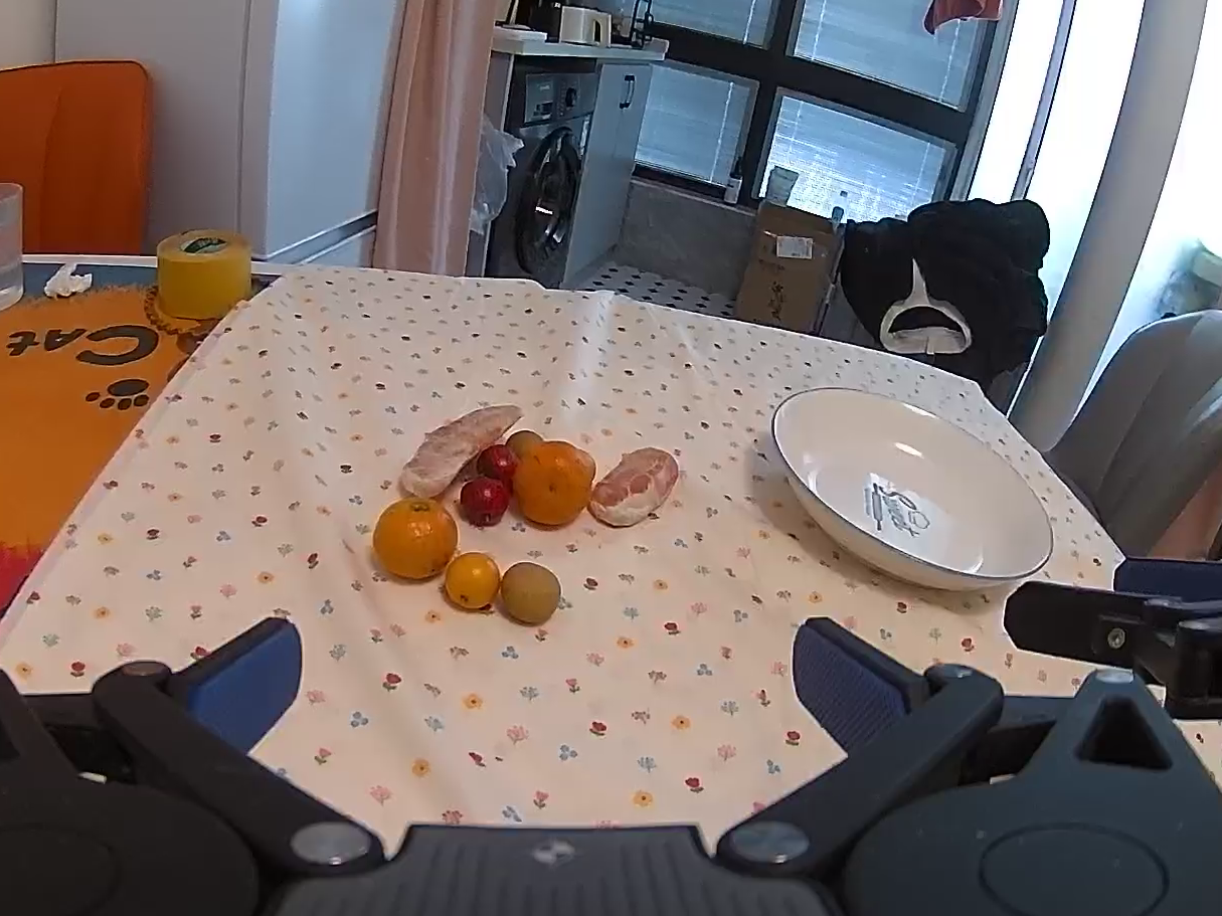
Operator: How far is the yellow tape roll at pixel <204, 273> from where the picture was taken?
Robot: 52.8 cm.
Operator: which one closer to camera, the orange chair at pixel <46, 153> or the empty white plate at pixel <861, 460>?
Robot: The empty white plate.
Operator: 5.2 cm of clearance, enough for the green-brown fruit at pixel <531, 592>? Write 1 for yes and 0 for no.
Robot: 1
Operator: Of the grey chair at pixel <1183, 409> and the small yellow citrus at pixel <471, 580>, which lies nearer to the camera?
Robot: The small yellow citrus.
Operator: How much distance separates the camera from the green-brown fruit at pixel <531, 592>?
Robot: 33.2 cm.
